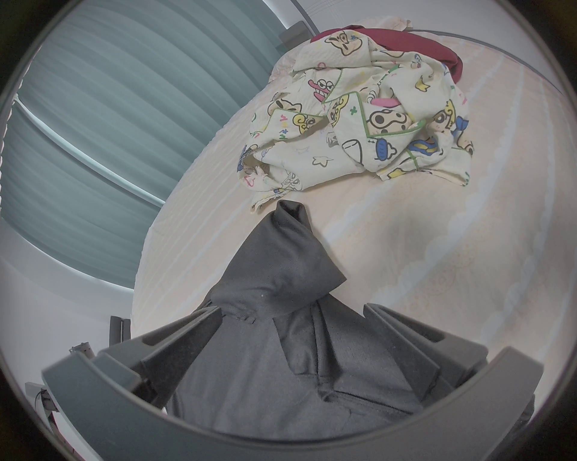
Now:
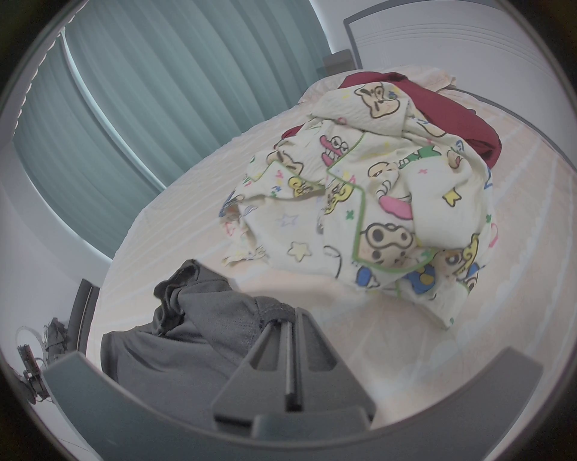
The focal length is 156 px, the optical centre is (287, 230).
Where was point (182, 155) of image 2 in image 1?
[174, 167]
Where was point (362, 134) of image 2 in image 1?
[341, 71]
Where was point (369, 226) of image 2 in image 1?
[370, 115]
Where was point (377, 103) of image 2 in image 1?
[344, 44]
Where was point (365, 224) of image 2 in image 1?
[367, 115]
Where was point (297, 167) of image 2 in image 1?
[297, 107]
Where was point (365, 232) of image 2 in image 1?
[369, 120]
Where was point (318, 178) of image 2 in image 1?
[317, 111]
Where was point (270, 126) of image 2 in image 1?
[251, 108]
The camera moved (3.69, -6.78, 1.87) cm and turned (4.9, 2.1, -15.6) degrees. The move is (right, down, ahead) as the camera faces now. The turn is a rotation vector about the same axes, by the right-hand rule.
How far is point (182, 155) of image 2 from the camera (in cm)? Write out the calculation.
Match in image 1: (174, 167)
Lens distortion: too large to triangulate
Estimated depth ≈ 106.8 cm
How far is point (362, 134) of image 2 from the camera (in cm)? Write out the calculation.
Match in image 1: (341, 71)
Lens distortion: too large to triangulate
Estimated depth ≈ 14.1 cm
